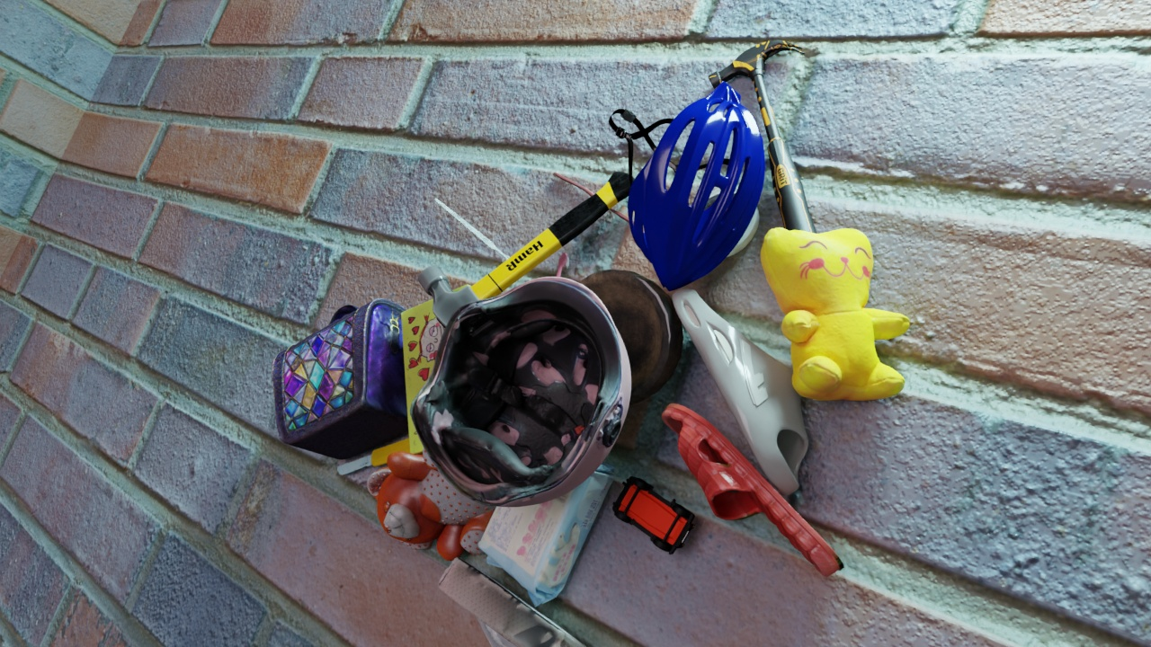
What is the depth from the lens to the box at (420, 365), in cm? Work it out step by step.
Edge pixels: (413, 307), (420, 453)
Actual size parallel to the image plane ≈ 20.2 cm
Apparent size = √((420 - 413)² + (453 - 307)²) = 146 px
Focal length ≈ 830 px
Depth = focal length · actual size / apparent size = 830 · 20.2 / 146 = 114.8 cm
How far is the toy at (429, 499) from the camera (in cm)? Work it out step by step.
Edge pixels: (371, 474), (479, 552)
Actual size parallel to the image plane ≈ 17.3 cm
Apparent size = √((479 - 371)² + (552 - 474)²) = 133 px
Depth = focal length · actual size / apparent size = 830 · 17.3 / 133 = 108.0 cm
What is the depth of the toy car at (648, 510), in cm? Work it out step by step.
Edge pixels: (620, 492), (687, 537)
Actual size parallel to the image plane ≈ 9.0 cm
Apparent size = √((687 - 620)² + (537 - 492)²) = 81 px
Depth = focal length · actual size / apparent size = 830 · 9.0 / 81 = 92.2 cm
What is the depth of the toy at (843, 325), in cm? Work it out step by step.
Edge pixels: (835, 229), (834, 400)
Actual size parallel to the image plane ≈ 18.0 cm
Apparent size = √((835 - 834)² + (400 - 229)²) = 171 px
Depth = focal length · actual size / apparent size = 830 · 18.0 / 171 = 87.4 cm
